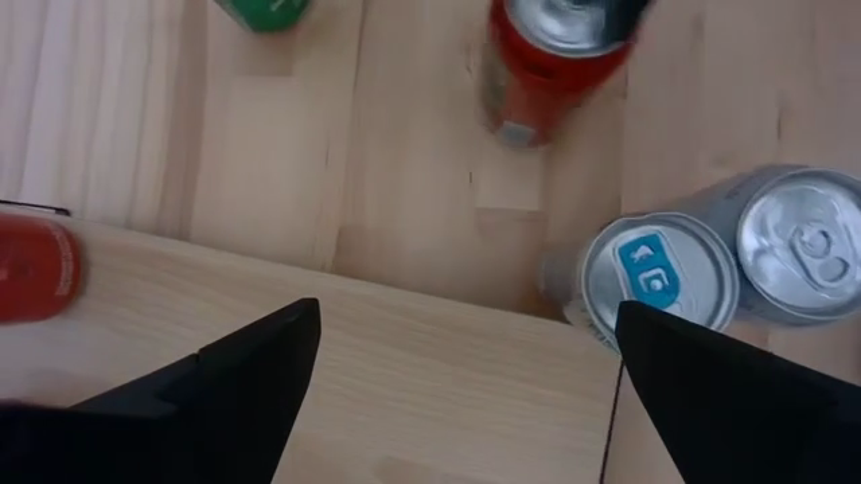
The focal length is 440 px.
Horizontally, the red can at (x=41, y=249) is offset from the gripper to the left.
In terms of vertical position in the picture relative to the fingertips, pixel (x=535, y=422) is further down.
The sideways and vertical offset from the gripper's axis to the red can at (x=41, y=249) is 23 centimetres to the left and 3 centimetres down.
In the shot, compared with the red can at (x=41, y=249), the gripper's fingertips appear lower.
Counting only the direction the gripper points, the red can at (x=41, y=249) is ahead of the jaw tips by 13 centimetres.
